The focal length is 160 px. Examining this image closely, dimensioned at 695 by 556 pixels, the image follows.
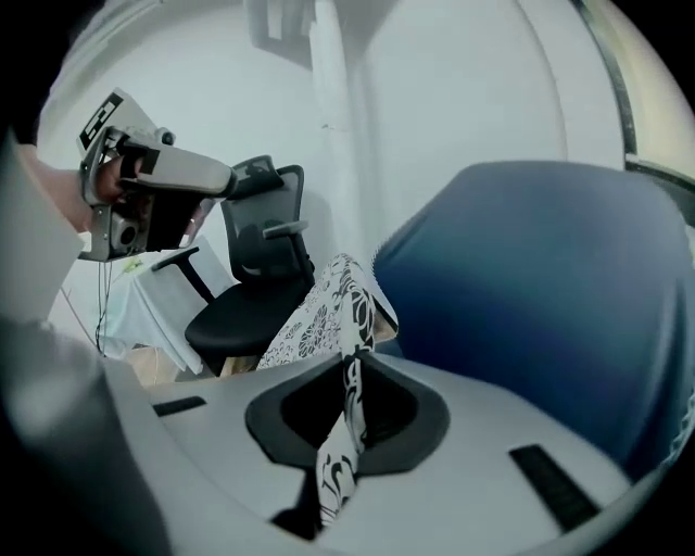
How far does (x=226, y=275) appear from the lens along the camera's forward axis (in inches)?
38.59

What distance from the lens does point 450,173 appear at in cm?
35.9

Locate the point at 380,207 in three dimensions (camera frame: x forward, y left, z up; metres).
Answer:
(0.792, -0.150, 0.334)

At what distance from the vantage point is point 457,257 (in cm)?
18.8

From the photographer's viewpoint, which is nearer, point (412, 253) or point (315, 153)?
point (412, 253)

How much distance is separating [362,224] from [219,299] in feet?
2.536

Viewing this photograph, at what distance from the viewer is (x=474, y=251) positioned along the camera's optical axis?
0.538 feet

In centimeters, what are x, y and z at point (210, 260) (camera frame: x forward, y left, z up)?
(85.7, 90.3, 8.6)

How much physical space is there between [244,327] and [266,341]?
125 mm

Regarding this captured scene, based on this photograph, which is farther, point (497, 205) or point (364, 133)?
point (364, 133)

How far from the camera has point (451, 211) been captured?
0.204m

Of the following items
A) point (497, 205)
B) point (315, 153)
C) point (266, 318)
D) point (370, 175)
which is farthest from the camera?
point (315, 153)

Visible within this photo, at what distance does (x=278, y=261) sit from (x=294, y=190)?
383 mm

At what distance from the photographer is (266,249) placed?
2.678 feet

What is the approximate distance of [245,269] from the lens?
2.743 ft

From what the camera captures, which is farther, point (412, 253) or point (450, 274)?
point (412, 253)

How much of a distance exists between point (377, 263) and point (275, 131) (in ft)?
3.532

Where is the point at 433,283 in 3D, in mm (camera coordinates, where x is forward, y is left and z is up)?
(236, -127, -16)

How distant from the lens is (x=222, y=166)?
8.6 centimetres

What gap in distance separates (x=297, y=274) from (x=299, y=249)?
0.351 meters

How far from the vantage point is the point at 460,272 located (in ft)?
0.598

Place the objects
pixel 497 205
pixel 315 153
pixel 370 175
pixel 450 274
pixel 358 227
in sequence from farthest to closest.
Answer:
pixel 315 153 → pixel 370 175 → pixel 358 227 → pixel 450 274 → pixel 497 205

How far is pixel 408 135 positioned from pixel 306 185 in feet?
2.382
